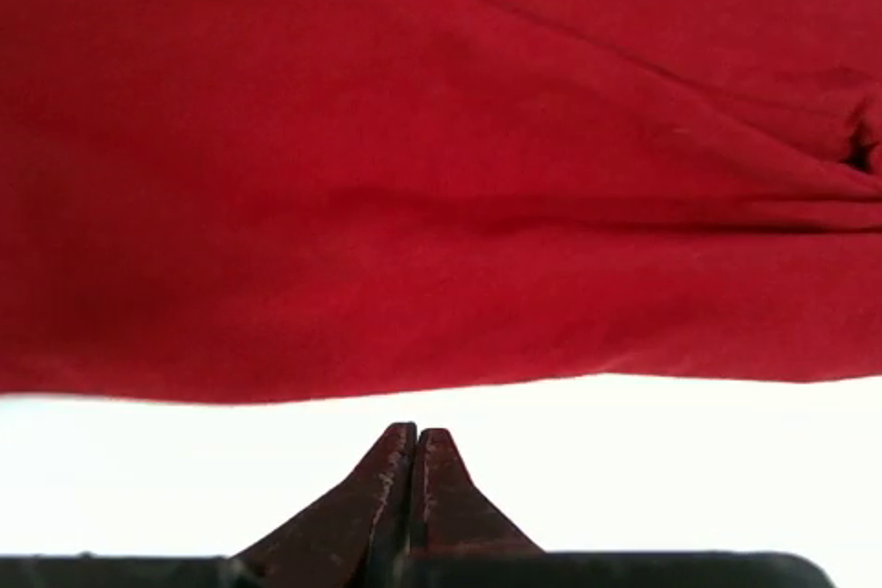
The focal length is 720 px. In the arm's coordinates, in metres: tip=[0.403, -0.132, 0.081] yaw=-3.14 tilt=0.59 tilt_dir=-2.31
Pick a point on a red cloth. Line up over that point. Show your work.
Red cloth: pixel (197, 157)
Going straight down, the gripper lands at: (335, 332)
Offset right in the picture ≈ -0.030 m
Offset up in the picture ≈ 0.050 m
Picture right, in the arm's axes = (cos(yaw), sin(yaw)) = (cos(-3.14), sin(-3.14)) = (-1.000, -0.002)
Picture up, in the arm's axes = (-sin(yaw), cos(yaw)) = (0.002, -1.000)
Move = offset right × picture right + offset up × picture up = -0.030 × (-1.000, -0.002) + 0.050 × (0.002, -1.000) = (0.030, -0.050) m
Target = tip + move = (0.403, -0.132) + (0.030, -0.050) = (0.433, -0.182) m
Length of the move = √(0.030² + (-0.050)²) = 0.058 m
Lined up before moving (within 0.02 m)? 0.058 ≥ 0.02, so no
